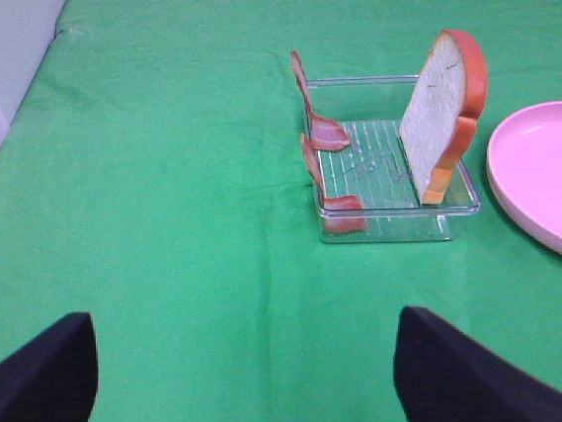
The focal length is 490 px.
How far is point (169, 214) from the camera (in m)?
0.471
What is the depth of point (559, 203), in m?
0.457
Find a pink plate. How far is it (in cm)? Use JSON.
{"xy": [525, 143], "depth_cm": 50.2}
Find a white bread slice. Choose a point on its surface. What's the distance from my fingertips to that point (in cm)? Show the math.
Where the fingertips would meet: at (244, 343), depth ≈ 12.1 cm
White bread slice: at (438, 127), depth ≈ 43.2 cm
Forward = object depth − fingertip depth = 43.2 − 12.1 = 31.1 cm
Right of the fingertips ≈ 17.1 cm
Down from the fingertips ≈ -10.9 cm
Total distance = √(forward² + right² + down²) = √(31.1² + 17.1² + (-10.9)²) = 37.1 cm
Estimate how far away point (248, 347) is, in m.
0.380
